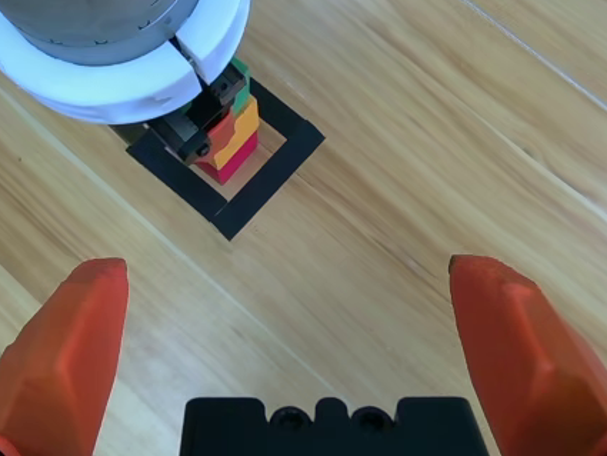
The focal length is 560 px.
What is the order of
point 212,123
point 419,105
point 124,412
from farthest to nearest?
1. point 419,105
2. point 124,412
3. point 212,123

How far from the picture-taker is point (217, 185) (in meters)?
0.397

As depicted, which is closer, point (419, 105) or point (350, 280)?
point (350, 280)

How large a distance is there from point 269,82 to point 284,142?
4.8cm

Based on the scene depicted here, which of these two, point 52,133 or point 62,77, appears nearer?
point 62,77

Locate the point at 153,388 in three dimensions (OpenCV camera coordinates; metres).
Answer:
(-0.100, 0.107, 0.365)

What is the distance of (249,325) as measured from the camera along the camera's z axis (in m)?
0.377

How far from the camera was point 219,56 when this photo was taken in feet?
0.578

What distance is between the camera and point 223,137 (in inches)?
10.62

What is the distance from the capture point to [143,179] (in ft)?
1.294

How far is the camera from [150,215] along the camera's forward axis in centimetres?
38.9

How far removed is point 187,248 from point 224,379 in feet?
0.306

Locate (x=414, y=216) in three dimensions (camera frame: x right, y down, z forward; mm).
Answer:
(78, -8, 400)

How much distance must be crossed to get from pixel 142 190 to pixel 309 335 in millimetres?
155

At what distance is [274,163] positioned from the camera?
40.2cm

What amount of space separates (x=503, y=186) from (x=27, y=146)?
34.3cm

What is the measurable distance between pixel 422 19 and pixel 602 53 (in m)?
0.136

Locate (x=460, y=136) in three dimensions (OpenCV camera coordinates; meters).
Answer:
(0.113, -0.066, 0.414)

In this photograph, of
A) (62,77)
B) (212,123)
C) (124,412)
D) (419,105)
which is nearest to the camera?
(62,77)

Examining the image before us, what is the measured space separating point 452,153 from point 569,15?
0.146m

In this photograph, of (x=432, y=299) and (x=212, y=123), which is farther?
(x=432, y=299)

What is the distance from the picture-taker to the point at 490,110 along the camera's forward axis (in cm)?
41.9

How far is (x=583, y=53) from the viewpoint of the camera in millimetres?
433
